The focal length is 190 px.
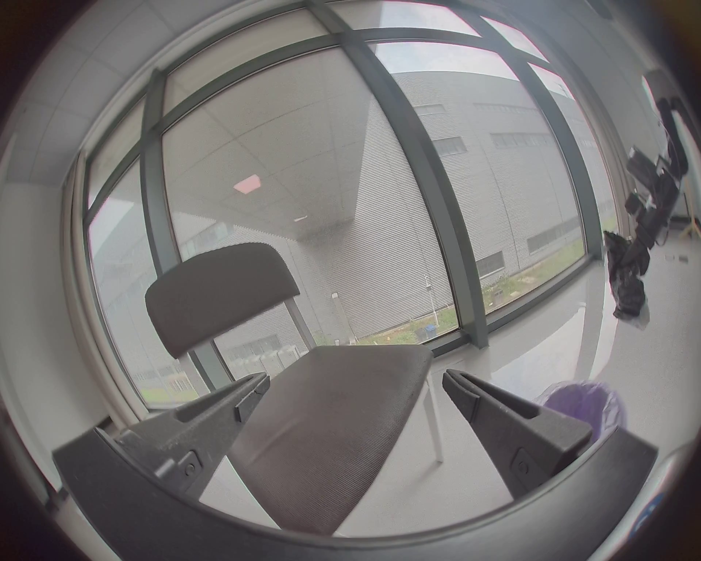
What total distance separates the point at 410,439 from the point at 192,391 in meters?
0.676

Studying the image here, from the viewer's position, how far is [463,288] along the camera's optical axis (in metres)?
0.774

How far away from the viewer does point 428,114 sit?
77.4cm

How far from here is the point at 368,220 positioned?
857 mm

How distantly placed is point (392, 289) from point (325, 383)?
63.5 centimetres

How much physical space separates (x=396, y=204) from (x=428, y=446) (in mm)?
986

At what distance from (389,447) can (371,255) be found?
772mm

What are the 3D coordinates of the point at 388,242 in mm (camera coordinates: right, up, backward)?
(173, 181, -872)

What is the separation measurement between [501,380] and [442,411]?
0.280 m

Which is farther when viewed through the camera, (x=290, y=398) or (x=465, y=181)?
(x=465, y=181)

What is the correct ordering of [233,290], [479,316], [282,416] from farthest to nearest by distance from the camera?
1. [479,316]
2. [233,290]
3. [282,416]

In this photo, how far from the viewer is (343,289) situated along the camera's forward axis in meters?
0.910

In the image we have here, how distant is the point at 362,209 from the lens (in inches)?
33.65

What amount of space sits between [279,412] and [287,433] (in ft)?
0.236

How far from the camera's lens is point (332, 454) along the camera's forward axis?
0.599 ft

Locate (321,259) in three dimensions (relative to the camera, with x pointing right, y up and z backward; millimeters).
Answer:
(-144, 100, -890)

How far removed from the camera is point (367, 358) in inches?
15.13

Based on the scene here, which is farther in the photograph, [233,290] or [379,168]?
[379,168]

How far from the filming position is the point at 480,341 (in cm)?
77.5

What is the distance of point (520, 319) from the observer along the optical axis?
33.70 inches

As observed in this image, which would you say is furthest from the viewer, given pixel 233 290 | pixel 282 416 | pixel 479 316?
pixel 479 316

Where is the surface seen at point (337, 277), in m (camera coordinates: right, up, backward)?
(-0.069, 0.016, -0.899)

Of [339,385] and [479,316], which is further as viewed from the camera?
[479,316]
